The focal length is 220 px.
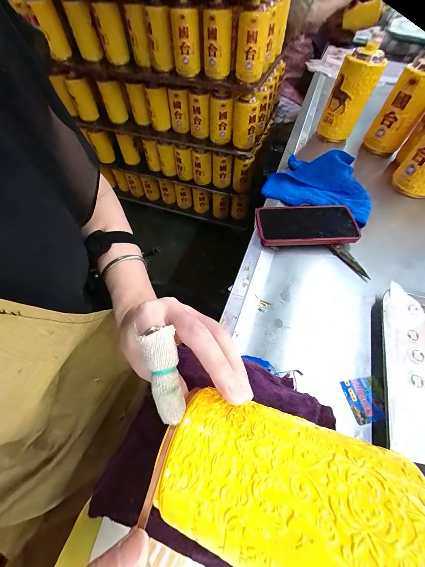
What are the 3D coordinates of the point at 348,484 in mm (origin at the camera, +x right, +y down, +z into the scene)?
(73, 109, 119)

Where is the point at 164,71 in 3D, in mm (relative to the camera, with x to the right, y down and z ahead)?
(-173, -758, 788)

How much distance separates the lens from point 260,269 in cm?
34.8

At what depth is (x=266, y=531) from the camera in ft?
0.38

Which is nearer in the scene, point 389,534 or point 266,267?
point 389,534

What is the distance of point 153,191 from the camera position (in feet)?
4.20

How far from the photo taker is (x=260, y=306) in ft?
1.05

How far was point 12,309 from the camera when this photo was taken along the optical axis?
0.420 ft

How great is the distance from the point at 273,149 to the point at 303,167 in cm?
142.6

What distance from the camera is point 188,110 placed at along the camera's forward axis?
876mm

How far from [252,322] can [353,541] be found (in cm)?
21.3

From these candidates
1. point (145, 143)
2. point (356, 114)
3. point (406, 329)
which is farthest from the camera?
point (145, 143)

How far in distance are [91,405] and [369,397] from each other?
0.34 m

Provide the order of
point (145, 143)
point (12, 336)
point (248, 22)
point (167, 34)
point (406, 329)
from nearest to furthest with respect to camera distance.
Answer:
point (12, 336) < point (406, 329) < point (248, 22) < point (167, 34) < point (145, 143)

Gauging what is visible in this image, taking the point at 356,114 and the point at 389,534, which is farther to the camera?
the point at 356,114

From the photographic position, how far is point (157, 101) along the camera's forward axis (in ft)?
2.92

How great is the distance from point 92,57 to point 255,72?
66.9 centimetres

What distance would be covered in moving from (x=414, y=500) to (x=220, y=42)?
1000 millimetres

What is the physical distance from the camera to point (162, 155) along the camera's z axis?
1.06 metres

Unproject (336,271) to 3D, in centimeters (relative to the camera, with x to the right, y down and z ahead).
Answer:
(20.1, -1.9, 35.9)

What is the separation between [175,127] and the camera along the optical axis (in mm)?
942

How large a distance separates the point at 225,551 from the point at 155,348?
0.391ft
